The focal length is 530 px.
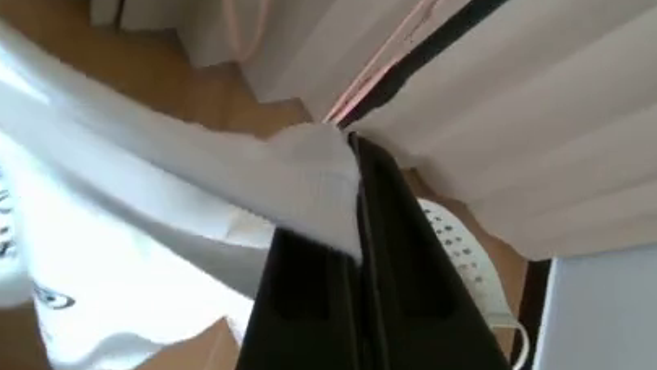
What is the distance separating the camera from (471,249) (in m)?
1.180

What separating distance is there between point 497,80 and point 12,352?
1.112 metres

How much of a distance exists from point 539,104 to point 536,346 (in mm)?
792

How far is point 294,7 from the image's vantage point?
3.542ft

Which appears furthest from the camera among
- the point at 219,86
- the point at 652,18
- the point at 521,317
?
the point at 521,317

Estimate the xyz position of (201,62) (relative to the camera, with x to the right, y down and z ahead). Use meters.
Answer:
(-0.319, -0.309, 1.307)

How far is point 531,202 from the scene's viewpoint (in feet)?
4.601

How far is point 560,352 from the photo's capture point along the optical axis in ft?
4.733

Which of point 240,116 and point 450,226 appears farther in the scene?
point 240,116

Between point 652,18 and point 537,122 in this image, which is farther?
point 537,122

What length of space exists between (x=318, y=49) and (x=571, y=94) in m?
0.520

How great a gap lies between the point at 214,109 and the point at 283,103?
0.196m

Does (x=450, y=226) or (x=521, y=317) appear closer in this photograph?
(x=450, y=226)

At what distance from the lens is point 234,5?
1103 mm

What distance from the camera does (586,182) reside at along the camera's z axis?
1.244 metres

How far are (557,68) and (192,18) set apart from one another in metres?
0.798

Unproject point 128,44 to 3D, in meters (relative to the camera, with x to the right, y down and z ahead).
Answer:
(-0.500, -0.352, 1.288)

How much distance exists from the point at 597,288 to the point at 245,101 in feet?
3.501

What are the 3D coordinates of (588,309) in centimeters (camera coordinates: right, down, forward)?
(69.1, 33.0, 143.7)

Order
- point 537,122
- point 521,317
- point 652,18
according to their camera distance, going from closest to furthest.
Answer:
point 652,18 → point 537,122 → point 521,317

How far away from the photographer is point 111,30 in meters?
1.276

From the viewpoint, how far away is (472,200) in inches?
59.47

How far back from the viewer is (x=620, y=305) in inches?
53.43
